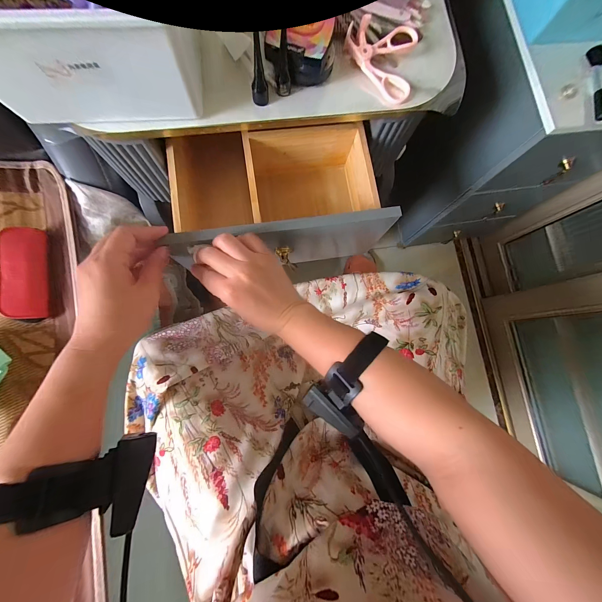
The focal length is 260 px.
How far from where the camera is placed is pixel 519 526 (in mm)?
154

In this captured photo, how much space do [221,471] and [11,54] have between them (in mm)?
476

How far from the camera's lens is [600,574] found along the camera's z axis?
5.07 inches

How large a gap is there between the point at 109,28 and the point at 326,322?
0.986 feet

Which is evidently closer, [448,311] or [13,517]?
[13,517]

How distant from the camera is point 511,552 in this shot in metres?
0.152

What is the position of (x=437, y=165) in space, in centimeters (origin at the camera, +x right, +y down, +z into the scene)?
(36.3, -35.9, 70.4)

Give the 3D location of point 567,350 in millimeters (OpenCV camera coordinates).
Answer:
(741, 138, 732)

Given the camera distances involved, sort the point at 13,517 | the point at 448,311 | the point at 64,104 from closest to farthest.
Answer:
the point at 13,517, the point at 64,104, the point at 448,311

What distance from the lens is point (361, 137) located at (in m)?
0.356

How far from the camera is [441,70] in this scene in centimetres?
33.3

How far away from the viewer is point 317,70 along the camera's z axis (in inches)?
11.49

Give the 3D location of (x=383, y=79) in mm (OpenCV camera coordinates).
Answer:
(97, -262, 313)

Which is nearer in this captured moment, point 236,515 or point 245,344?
point 236,515

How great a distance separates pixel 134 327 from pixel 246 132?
274 millimetres

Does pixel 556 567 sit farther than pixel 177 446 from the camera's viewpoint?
No

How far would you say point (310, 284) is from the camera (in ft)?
1.672

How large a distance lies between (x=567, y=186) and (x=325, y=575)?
1.056m

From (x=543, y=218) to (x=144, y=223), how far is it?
3.595ft

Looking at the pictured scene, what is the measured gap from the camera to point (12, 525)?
161 millimetres

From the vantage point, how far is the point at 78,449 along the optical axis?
19.6 cm

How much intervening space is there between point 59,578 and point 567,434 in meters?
1.109

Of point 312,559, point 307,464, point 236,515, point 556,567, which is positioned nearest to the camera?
point 556,567
